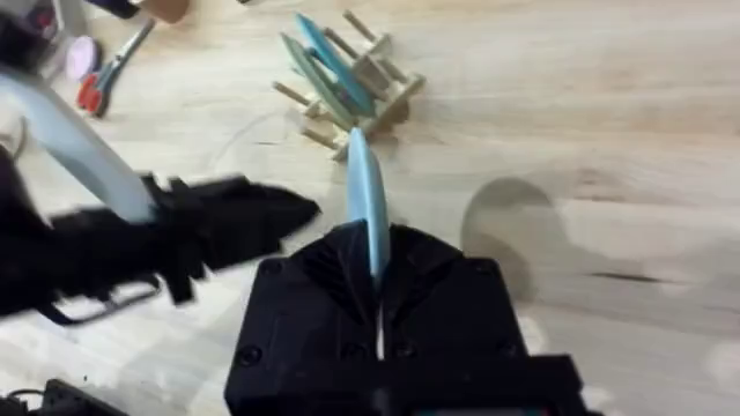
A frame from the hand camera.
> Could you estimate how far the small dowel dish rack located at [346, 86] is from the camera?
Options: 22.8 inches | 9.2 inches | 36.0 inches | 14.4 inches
14.4 inches
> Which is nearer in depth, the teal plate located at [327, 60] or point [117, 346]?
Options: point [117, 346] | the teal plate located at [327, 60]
the teal plate located at [327, 60]
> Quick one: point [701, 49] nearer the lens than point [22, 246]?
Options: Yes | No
No
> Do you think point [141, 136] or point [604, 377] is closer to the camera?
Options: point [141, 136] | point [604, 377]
point [604, 377]
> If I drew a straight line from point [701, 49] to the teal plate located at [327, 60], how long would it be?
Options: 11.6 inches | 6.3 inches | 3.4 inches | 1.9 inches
11.6 inches
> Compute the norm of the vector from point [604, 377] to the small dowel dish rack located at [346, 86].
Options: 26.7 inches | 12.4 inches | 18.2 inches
12.4 inches
